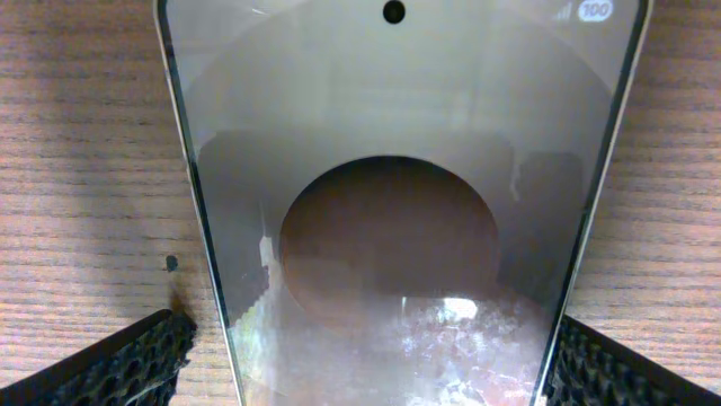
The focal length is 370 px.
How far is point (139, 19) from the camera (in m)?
0.065
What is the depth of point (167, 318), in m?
0.090
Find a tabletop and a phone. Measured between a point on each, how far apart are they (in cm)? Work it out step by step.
Tabletop: pixel (78, 169), depth ≈ 7.7 cm
Phone: pixel (388, 226), depth ≈ 7.7 cm
Gap across the image ≈ 6.7 cm
Depth gap = 7.7 - 7.7 = 0.0 cm
Straight-line distance = sqrt(gap across the image^2 + depth gap^2) = sqrt(6.7^2 + 0.0^2) = 6.7 cm
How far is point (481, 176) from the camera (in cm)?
7.2
